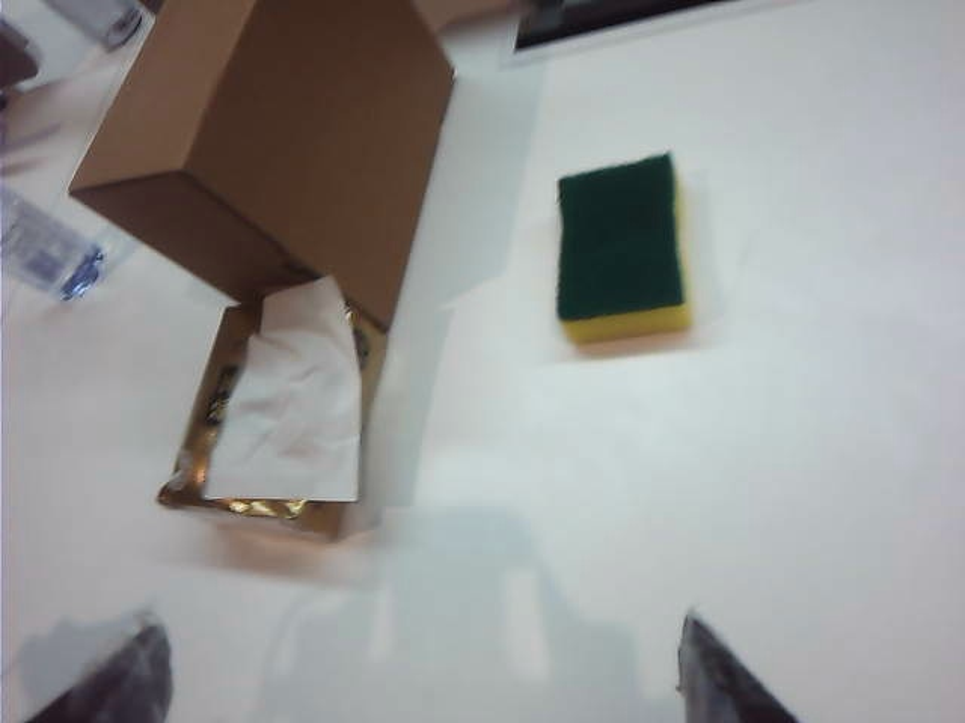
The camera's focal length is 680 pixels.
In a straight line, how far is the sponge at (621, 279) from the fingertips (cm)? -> Around 30.1 cm, I'd say.
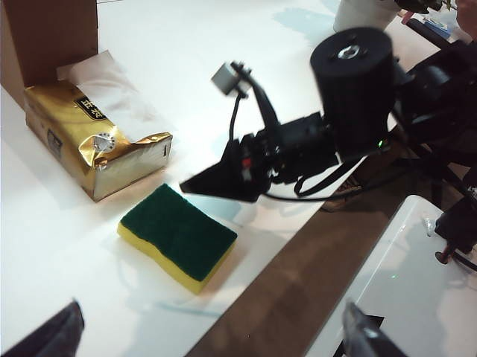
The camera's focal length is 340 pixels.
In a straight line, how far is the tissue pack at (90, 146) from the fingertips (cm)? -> Around 29.7 cm, I'd say.
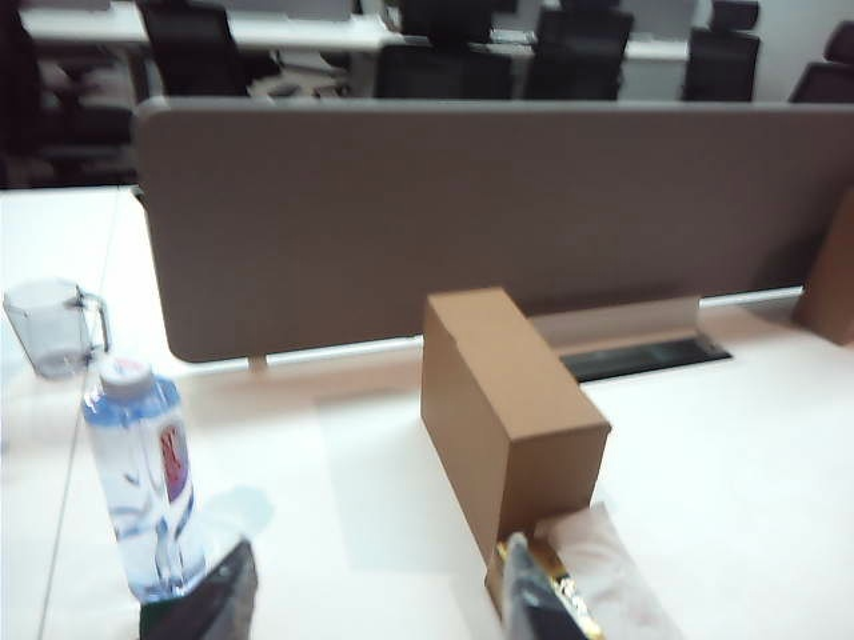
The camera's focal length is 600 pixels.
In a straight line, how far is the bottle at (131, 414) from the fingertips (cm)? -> Around 37.0 cm, I'd say.
